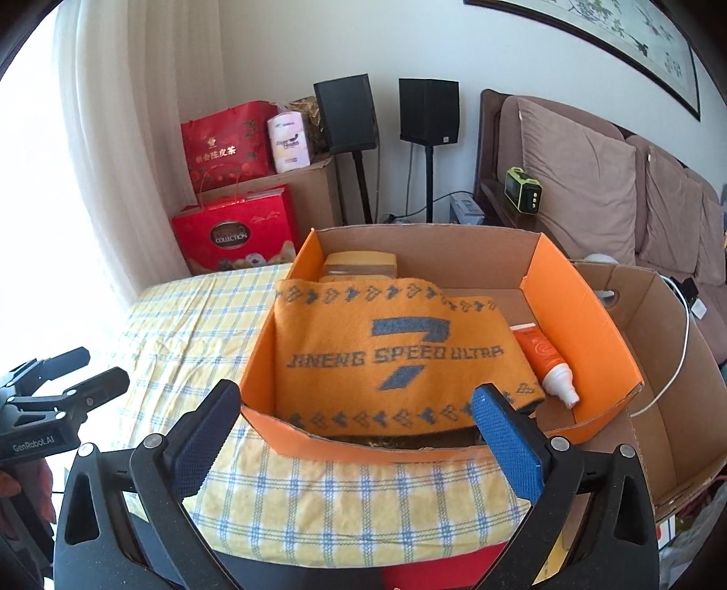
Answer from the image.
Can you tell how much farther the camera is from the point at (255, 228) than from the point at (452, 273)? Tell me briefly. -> Around 286 mm deeper.
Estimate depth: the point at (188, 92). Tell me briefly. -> Depth: 538 mm.
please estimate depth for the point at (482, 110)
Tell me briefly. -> The depth is 764 mm.
